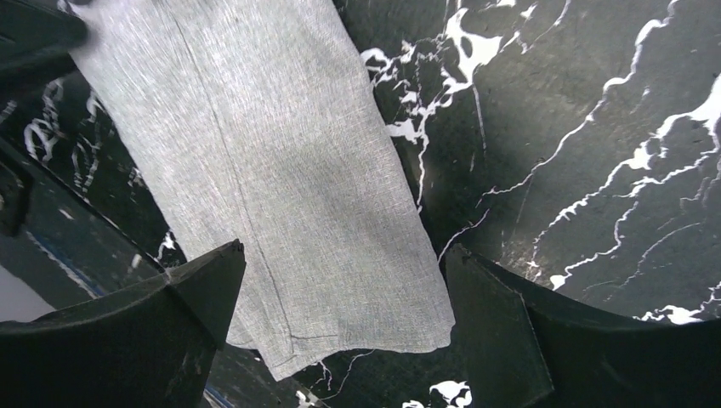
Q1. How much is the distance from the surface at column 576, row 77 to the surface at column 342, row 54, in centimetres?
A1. 10.8 cm

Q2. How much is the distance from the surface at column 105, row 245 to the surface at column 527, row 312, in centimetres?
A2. 32.6 cm

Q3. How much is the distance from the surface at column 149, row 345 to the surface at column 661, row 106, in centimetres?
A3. 20.6 cm

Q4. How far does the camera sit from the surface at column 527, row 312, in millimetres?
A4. 78 mm

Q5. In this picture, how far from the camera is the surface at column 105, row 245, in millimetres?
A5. 296 mm

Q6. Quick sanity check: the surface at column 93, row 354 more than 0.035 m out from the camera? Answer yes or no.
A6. Yes

